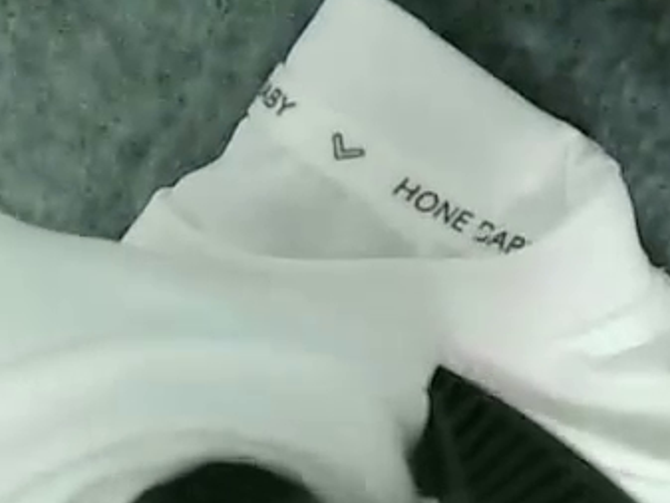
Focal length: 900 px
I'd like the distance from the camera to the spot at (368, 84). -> Estimated at 0.144 metres.
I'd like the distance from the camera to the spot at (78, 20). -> Estimated at 0.176 metres.
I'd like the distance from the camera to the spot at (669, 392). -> Estimated at 0.128 metres.
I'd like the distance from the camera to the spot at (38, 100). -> Estimated at 0.179 metres.
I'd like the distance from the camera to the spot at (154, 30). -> Estimated at 0.174 metres.
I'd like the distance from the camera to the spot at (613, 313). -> Estimated at 0.129 metres.
